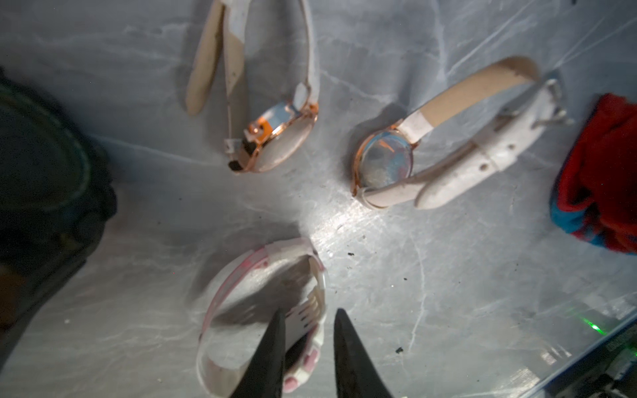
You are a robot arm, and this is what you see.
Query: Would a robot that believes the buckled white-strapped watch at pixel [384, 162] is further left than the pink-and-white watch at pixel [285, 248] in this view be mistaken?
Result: Yes.
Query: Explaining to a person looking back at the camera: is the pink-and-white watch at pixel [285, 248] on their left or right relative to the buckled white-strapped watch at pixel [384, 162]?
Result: Right.
